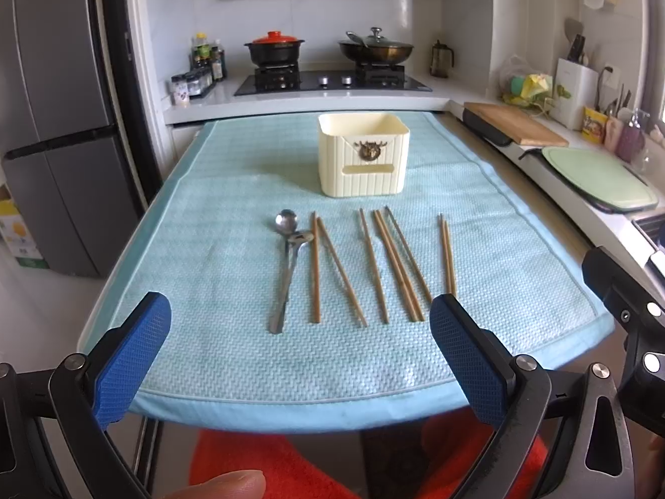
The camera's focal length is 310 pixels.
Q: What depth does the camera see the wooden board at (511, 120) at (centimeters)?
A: 73.2 centimeters.
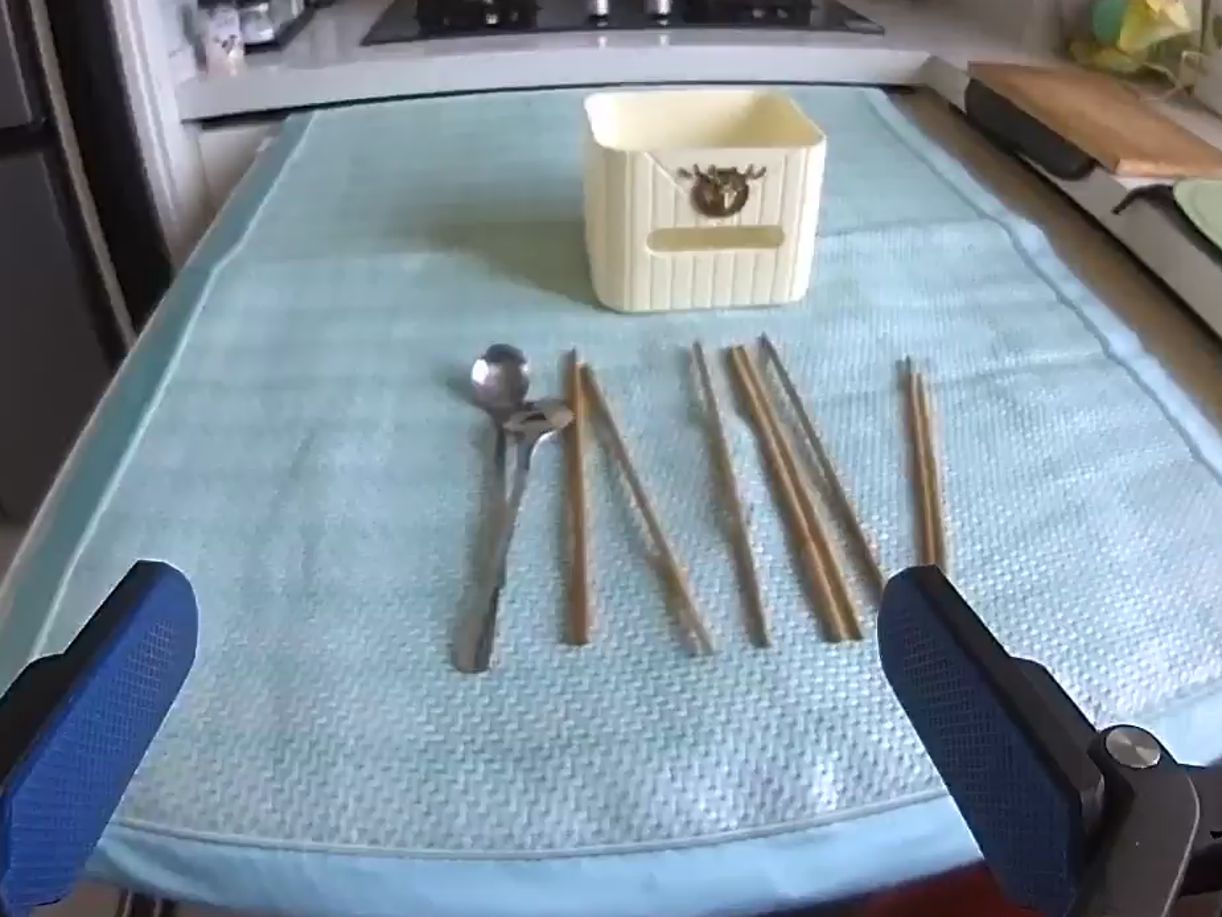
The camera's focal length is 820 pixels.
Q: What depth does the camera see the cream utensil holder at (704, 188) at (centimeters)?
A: 52.4 centimeters.
